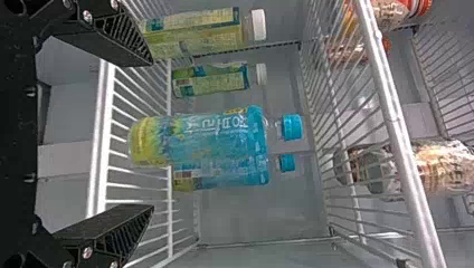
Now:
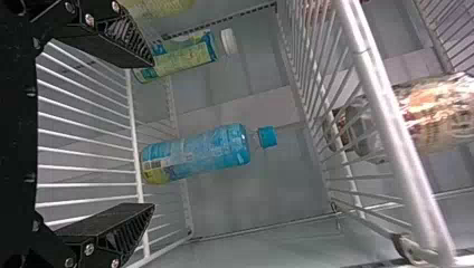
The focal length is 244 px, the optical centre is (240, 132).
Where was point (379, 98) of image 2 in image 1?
[403, 157]
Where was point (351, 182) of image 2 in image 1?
[357, 212]
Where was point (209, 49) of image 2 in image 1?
[244, 79]
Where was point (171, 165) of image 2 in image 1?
[200, 177]
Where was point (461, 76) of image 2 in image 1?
[457, 143]
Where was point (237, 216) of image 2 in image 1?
[242, 229]
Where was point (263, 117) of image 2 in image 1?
[276, 142]
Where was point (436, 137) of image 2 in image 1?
[436, 188]
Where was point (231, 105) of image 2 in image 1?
hidden
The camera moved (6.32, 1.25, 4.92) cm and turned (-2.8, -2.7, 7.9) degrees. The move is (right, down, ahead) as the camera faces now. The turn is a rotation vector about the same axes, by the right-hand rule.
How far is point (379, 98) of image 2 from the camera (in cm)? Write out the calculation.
Same point in image 1: (403, 157)
Lens distortion: small
Corrected for the turn = (403, 157) rotated by (2.8, 2.7, -7.9) degrees = (421, 122)
Shift in x = 421 - 379 = 42 px
Pixels from centre = 421 - 240 = 181 px
Depth = (focal length · move right - pixels from centre · move ahead) / shift = (244 · 6.32 - 181 · 4.92) / 42 = (1542.08 - 890.52) / 42 = 651.56 / 42 = 15.5 cm
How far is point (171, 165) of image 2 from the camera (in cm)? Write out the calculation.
Same point in image 1: (200, 177)
Lens distortion: small
Corrected for the turn = (200, 177) rotated by (2.8, 2.7, -7.9) degrees = (218, 169)
Shift in x = 218 - 171 = 47 px
Pixels from centre = 218 - 240 = -22 px
Depth = (focal length · move right - pixels from centre · move ahead) / shift = (244 · 6.32 - (-22) · 4.92) / 47 = (1542.08 - (-108.24)) / 47 = 1650.32 / 47 = 35.1 cm
